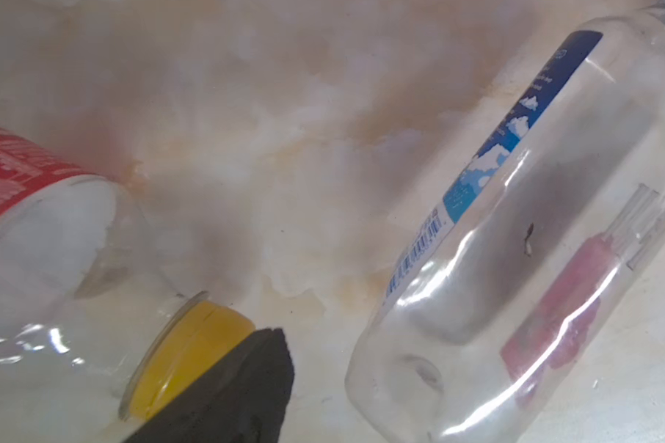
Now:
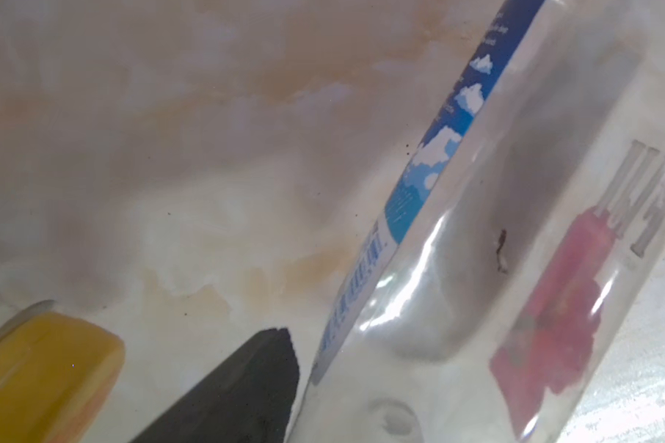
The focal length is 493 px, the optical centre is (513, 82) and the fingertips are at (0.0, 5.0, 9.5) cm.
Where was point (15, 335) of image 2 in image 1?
[190, 314]
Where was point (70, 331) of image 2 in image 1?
[223, 314]
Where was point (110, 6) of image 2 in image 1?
[246, 72]
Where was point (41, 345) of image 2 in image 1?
[207, 321]
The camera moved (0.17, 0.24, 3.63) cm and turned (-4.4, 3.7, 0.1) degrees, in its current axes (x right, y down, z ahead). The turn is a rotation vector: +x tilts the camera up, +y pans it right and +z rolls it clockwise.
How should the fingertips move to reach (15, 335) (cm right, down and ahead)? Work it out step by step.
In image 1: (190, 314)
Lens distortion: small
With the camera's turn undone = (190, 314) rotated by (4.4, -3.7, -0.1) degrees = (155, 279)
Disparity in x = 155 - 15 = 140 px
Pixels from centre = 155 - 513 = -358 px
Depth = (focal length · move right - pixels from centre · move ahead) / disparity = (493 · 0.17 - (-358) · 3.63) / 140 = (83.81 - (-1299.54)) / 140 = 1383.35 / 140 = 9.9 cm
Right of the camera ≈ -10.0 cm
Down from the camera ≈ 4.8 cm
Offset = (right, down, depth) - fingertips = (-10.0, 4.8, 9.9) - (0.0, 5.0, 9.5) = (-10.0, -0.2, 0.4) cm
If I closed now, would that point be between the fingertips? no
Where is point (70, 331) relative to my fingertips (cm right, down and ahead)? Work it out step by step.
In image 1: (223, 314)
Lens distortion: small
With the camera's turn undone = (223, 314) rotated by (4.4, -3.7, -0.1) degrees = (189, 278)
Disparity in x = 189 - 70 = 119 px
Pixels from centre = 189 - 513 = -324 px
Depth = (focal length · move right - pixels from centre · move ahead) / disparity = (493 · 0.17 - (-324) · 3.63) / 119 = (83.81 - (-1176.12)) / 119 = 1259.93 / 119 = 10.6 cm
Right of the camera ≈ -9.6 cm
Down from the camera ≈ 5.1 cm
Offset = (right, down, depth) - fingertips = (-9.6, 5.1, 10.6) - (0.0, 5.0, 9.5) = (-9.6, 0.1, 1.1) cm
If I closed now, would that point be between the fingertips? no
